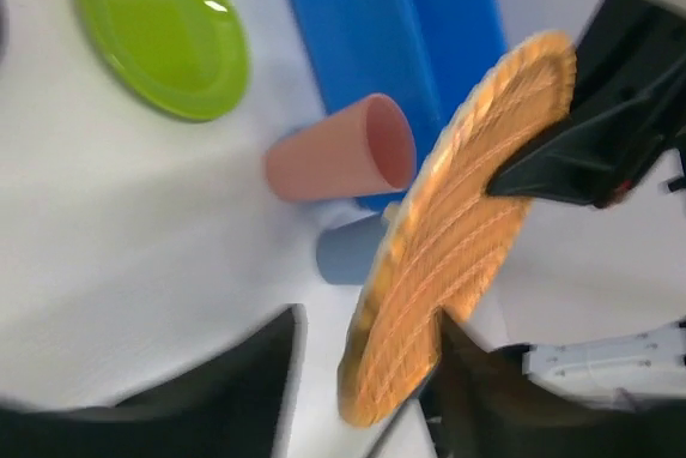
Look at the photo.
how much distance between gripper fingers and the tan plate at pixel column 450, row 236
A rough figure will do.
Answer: Around 80mm to the tan plate at pixel column 450, row 236.
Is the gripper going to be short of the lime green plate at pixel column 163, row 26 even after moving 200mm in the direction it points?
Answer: yes
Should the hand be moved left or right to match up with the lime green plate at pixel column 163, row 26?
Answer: I'm going with left.
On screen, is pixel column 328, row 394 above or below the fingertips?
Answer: In the photo, pixel column 328, row 394 is below the fingertips.
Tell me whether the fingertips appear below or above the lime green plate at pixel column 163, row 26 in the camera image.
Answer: In the camera image, the fingertips are below the lime green plate at pixel column 163, row 26.
